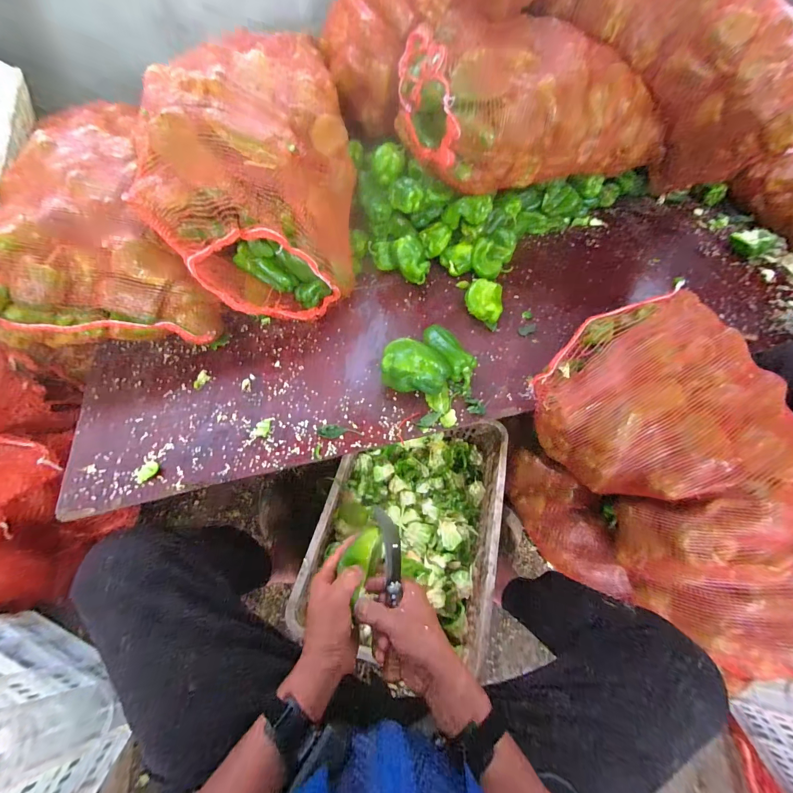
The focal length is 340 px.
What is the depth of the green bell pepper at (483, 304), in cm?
90.5
